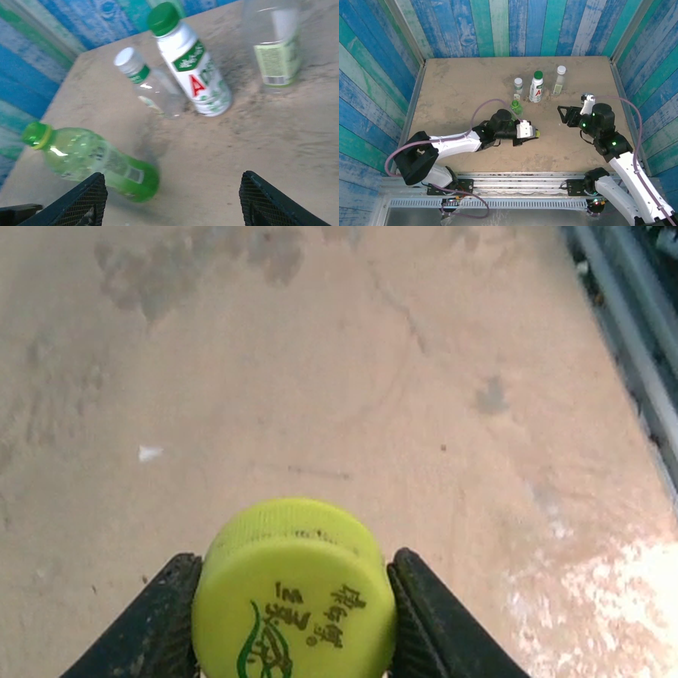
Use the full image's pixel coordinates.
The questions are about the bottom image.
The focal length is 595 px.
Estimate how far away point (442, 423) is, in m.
0.281
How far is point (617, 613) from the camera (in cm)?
21.1
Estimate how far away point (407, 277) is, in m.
0.352
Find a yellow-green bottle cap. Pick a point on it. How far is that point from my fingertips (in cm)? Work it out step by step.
Where the fingertips would meet: at (294, 584), depth ≈ 9.5 cm
Yellow-green bottle cap: at (293, 605), depth ≈ 8.0 cm
Forward = object depth - fingertip depth = 8.0 - 9.5 = -1.5 cm
Right of the fingertips ≈ 0.0 cm
Down from the fingertips ≈ -0.2 cm
Total distance = sqrt(forward^2 + right^2 + down^2) = sqrt((-1.5)^2 + 0.0^2 + (-0.2)^2) = 1.5 cm
